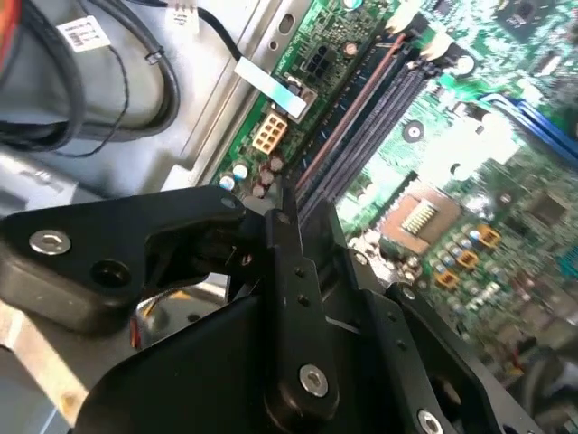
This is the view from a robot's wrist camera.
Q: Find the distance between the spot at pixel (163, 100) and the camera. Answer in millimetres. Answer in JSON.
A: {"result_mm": 191}
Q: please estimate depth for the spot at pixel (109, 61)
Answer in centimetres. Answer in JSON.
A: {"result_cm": 18.2}
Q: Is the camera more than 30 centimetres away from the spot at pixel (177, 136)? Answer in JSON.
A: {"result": false}
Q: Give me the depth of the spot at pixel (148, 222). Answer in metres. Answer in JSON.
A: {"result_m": 0.083}
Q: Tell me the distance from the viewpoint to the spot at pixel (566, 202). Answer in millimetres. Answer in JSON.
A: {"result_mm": 216}
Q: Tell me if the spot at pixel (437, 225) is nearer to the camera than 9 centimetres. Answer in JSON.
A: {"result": false}
